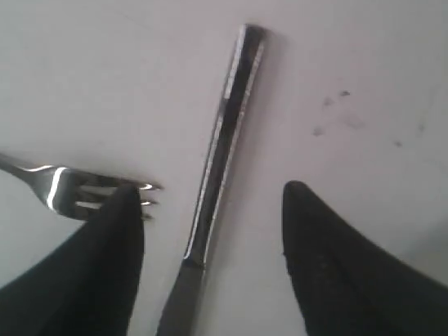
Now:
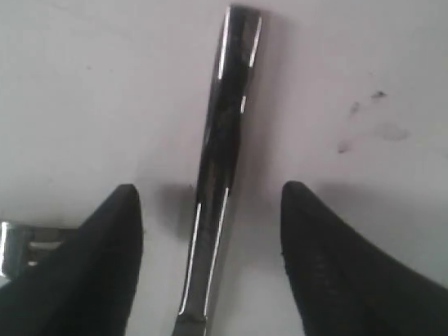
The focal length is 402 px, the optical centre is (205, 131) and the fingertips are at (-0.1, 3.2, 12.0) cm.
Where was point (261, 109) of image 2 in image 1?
[259, 102]
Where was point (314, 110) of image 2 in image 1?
[297, 102]
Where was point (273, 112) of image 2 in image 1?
[267, 102]
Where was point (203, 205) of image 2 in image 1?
[212, 173]
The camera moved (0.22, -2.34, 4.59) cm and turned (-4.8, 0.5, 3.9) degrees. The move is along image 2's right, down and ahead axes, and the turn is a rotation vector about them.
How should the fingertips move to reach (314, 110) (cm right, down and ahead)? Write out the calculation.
Match in image 1: (297, 102)
Lens distortion: small
Without the rotation = (297, 102) rotated by (4.8, -0.5, -3.9) degrees = (291, 62)
Shift in y = 62 - 110 = -48 px
Pixels from centre = 62 - 131 = -69 px
Depth = (focal length * move down - pixels from centre * move ahead) / shift = (402 * (-2.34) - (-69) * 4.59) / (-48) = (-940.68 - (-316.71)) / (-48) = -623.97 / (-48) = 13.0 cm
Right of the camera = (x - centre x) * depth / focal length = (314 - 205) * 13.0 / 402 = 3.5 cm
Down from the camera = (y - centre y) * depth / focal length = (110 - 131) * 13.0 / 402 = -0.7 cm
Offset = (right, down, depth) - fingertips = (3.5, -0.7, 13.0) - (-0.1, 3.2, 12.0) = (3.6, -3.9, 1.0) cm
Would closing now pinch that exact spot? no
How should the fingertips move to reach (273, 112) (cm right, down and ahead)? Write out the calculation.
Match in image 1: (267, 102)
Lens distortion: small
Without the rotation = (267, 102) rotated by (4.8, -0.5, -3.9) degrees = (261, 64)
Shift in y = 64 - 112 = -48 px
Pixels from centre = 64 - 131 = -67 px
Depth = (focal length * move down - pixels from centre * move ahead) / shift = (402 * (-2.34) - (-67) * 4.59) / (-48) = (-940.68 - (-307.53)) / (-48) = -633.15 / (-48) = 13.2 cm
Right of the camera = (x - centre x) * depth / focal length = (273 - 205) * 13.2 / 402 = 2.2 cm
Down from the camera = (y - centre y) * depth / focal length = (112 - 131) * 13.2 / 402 = -0.6 cm
Offset = (right, down, depth) - fingertips = (2.2, -0.6, 13.2) - (-0.1, 3.2, 12.0) = (2.3, -3.8, 1.2) cm
Would closing now pinch that exact spot? no
